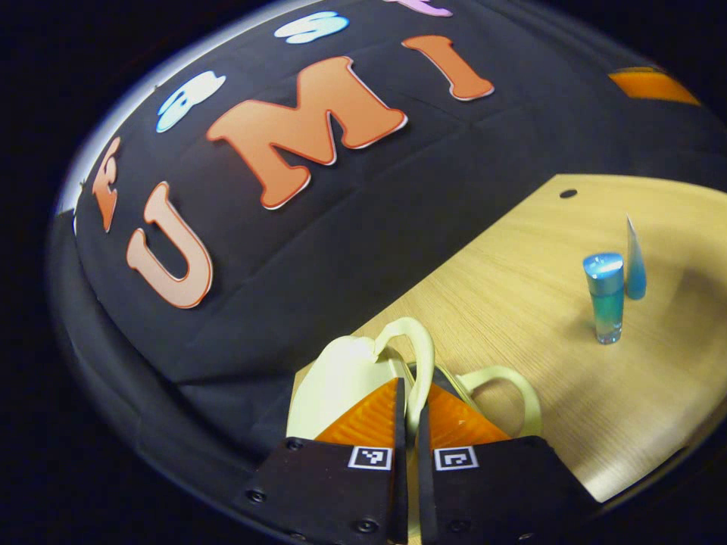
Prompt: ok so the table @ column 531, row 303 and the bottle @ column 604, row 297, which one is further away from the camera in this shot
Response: table

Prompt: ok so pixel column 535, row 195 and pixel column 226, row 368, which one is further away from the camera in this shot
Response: pixel column 226, row 368

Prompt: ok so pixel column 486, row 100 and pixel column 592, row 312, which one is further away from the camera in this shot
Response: pixel column 486, row 100

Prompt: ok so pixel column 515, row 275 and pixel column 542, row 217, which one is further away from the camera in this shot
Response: pixel column 542, row 217

